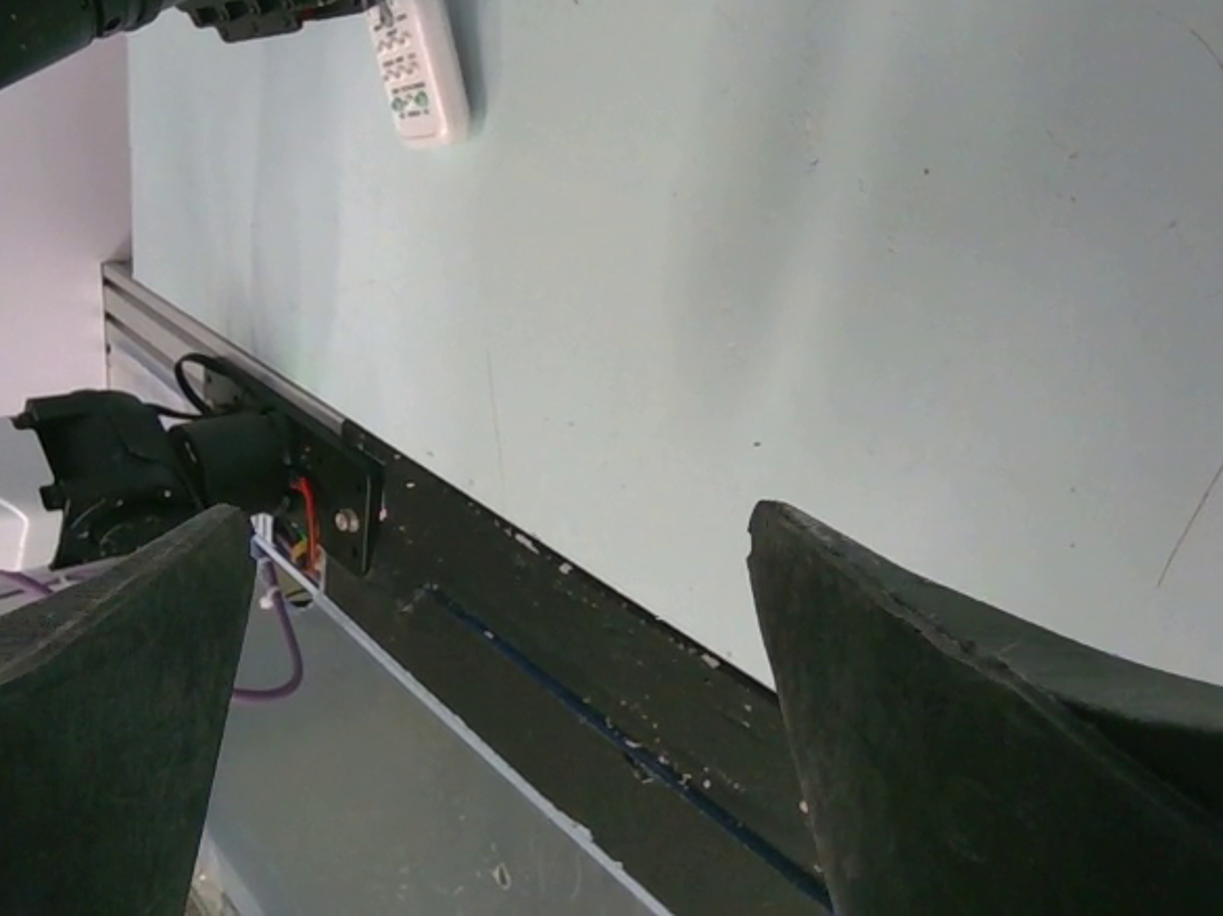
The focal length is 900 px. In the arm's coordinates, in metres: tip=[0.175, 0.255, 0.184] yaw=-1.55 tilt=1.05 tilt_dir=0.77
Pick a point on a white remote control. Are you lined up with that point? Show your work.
White remote control: pixel (408, 19)
Spot straight below the gripper: (949, 405)
Gap right in the picture: about -0.217 m
Gap up in the picture: about 0.135 m
Picture right, in the arm's axes = (cos(yaw), sin(yaw)) = (cos(-1.55), sin(-1.55)) = (0.021, -1.000)
Picture up, in the arm's axes = (-sin(yaw), cos(yaw)) = (1.000, 0.021)
Move = gap right * picture right + gap up * picture up = -0.217 * (0.021, -1.000) + 0.135 * (1.000, 0.021) = (0.130, 0.220) m
Target = tip + move = (0.175, 0.255) + (0.130, 0.220) = (0.305, 0.475) m
Distance to move = sqrt(0.130^2 + 0.220^2) = 0.256 m
Lined up (within 0.02 m)? 0.256 >= 0.02, so no
